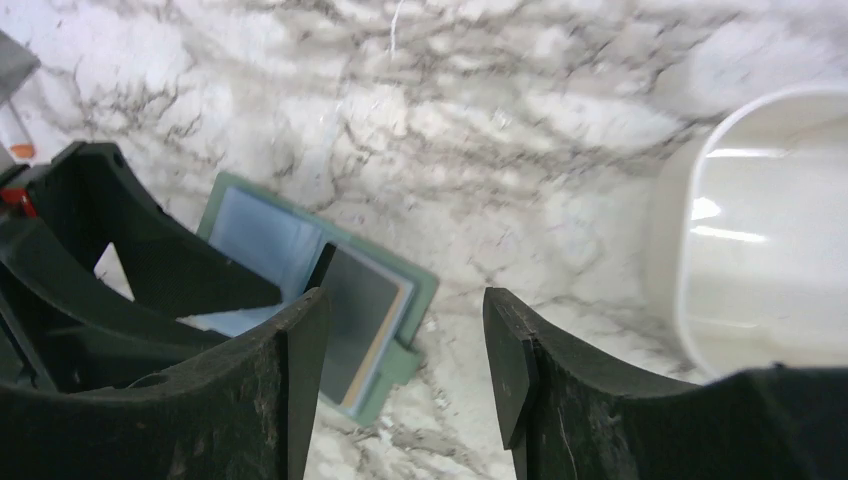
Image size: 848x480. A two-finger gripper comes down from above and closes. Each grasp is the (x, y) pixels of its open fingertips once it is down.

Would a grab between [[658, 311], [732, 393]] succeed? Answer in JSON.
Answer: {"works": false, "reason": "slips"}

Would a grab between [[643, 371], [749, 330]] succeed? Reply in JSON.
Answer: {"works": true}

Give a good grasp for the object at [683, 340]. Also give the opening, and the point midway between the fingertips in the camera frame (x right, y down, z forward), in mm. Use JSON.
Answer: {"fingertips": [[661, 360], [717, 328]], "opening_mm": 31, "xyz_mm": [130, 50, 213]}

